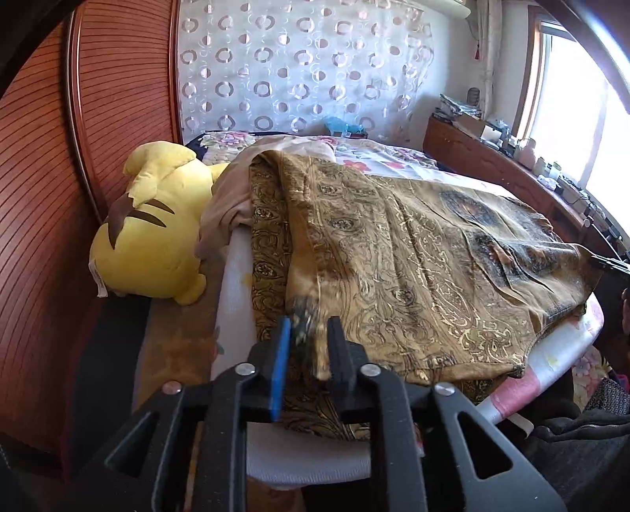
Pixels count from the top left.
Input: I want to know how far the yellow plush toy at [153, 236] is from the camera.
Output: 353 millimeters
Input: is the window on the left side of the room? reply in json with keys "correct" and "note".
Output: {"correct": false, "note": "the window is on the right side"}
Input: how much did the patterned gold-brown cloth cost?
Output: can't tell from a photo
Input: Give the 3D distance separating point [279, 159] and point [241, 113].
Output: 1821 millimeters
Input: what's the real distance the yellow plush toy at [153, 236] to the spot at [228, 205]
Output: 202 millimeters
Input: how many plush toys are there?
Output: just one
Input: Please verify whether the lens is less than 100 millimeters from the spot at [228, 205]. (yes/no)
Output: No
